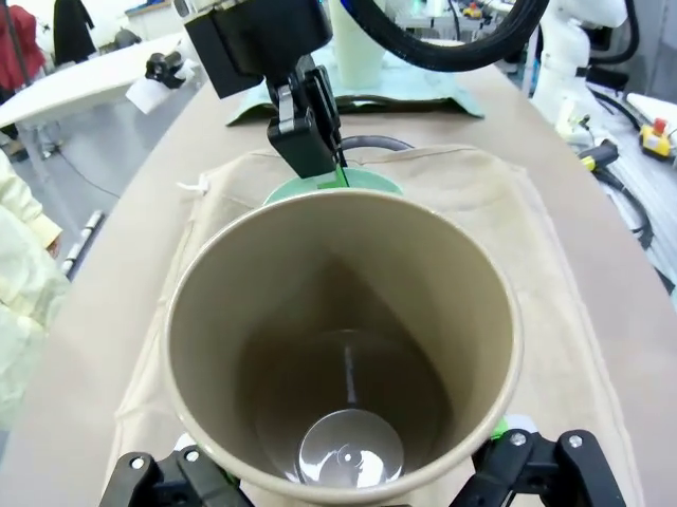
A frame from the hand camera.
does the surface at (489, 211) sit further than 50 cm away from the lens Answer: Nope.
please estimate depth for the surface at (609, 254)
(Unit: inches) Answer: Along the camera's viewing axis, the surface at (609, 254) is 12.5 in out.
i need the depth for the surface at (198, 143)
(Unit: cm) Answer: The distance from the camera to the surface at (198, 143) is 49.8 cm.
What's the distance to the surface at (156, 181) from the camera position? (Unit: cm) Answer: Seen from the camera, the surface at (156, 181) lies at a depth of 44.0 cm.
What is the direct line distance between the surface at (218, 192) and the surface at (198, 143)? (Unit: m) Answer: Straight-line distance, the surface at (218, 192) to the surface at (198, 143): 0.151 m.
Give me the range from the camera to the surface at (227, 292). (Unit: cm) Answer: The surface at (227, 292) is at a depth of 11.7 cm.
